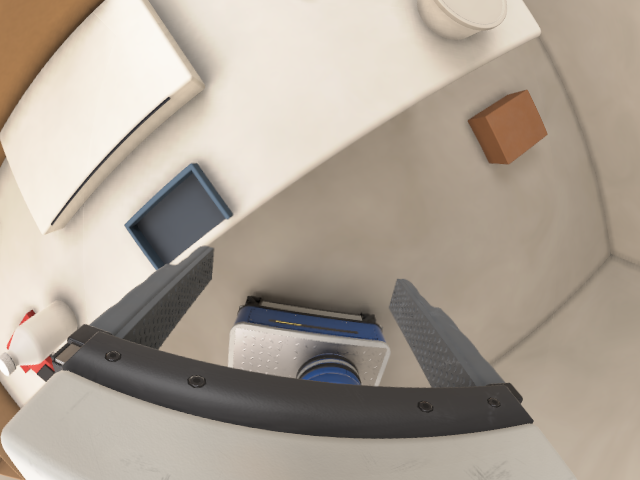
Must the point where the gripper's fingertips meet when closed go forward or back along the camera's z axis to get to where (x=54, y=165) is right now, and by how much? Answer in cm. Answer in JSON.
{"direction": "forward", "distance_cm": 9.0}

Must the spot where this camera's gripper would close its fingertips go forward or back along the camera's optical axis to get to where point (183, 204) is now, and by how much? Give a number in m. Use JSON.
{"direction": "forward", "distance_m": 0.169}

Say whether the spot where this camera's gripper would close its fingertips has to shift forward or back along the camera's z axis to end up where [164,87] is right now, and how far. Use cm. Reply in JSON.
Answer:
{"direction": "forward", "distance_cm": 8.0}

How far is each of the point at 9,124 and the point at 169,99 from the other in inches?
12.68

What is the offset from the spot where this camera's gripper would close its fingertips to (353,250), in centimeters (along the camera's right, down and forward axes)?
(13.7, 1.2, 92.9)

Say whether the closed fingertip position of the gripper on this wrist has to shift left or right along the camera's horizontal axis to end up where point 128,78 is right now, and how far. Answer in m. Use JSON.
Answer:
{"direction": "left", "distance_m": 0.221}

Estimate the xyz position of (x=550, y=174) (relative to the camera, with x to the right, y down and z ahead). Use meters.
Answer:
(1.066, -0.303, 1.091)

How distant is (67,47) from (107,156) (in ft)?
0.638

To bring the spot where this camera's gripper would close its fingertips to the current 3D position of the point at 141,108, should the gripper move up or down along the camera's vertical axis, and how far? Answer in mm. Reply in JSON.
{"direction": "up", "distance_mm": 182}

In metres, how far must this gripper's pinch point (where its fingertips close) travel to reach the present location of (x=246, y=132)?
0.237

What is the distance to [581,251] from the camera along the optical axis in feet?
3.940

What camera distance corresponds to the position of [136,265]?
39.3cm

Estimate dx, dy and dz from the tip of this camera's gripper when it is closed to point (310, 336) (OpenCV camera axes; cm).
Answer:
(-1.9, 27.6, 71.3)

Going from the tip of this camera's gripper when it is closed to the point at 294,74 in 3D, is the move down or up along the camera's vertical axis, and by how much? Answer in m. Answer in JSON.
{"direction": "up", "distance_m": 0.236}

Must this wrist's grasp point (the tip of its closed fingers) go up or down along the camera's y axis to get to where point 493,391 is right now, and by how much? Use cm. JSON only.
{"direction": "down", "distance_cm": 2.0}

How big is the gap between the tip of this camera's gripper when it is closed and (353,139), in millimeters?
231

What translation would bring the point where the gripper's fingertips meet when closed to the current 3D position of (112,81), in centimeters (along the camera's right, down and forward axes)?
(-24.7, -22.4, 7.1)

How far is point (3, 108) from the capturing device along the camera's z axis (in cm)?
24.4

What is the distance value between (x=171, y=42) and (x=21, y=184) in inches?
12.54

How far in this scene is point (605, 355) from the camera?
856 mm
